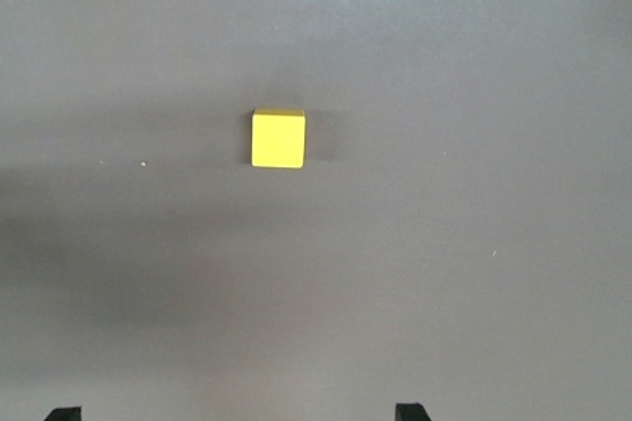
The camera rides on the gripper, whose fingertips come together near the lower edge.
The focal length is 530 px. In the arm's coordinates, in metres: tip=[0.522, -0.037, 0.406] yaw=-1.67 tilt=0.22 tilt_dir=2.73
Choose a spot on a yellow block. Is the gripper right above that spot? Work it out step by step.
Yellow block: at (278, 129)
Spot straight below the gripper: (284, 161)
Offset right in the picture: about -0.005 m
Offset up in the picture: about 0.031 m
Picture right, in the arm's axes = (cos(yaw), sin(yaw)) = (cos(-1.67), sin(-1.67)) = (-0.099, -0.995)
Picture up, in the arm's axes = (-sin(yaw), cos(yaw)) = (0.995, -0.099)
Move = offset right * picture right + offset up * picture up = -0.005 * (-0.099, -0.995) + 0.031 * (0.995, -0.099) = (0.031, 0.002) m
Target = tip + move = (0.522, -0.037) + (0.031, 0.002) = (0.553, -0.035) m
Distance to move = sqrt(0.031^2 + 0.002^2) = 0.031 m
Lined up (within 0.02 m)? 0.031 >= 0.02, so no
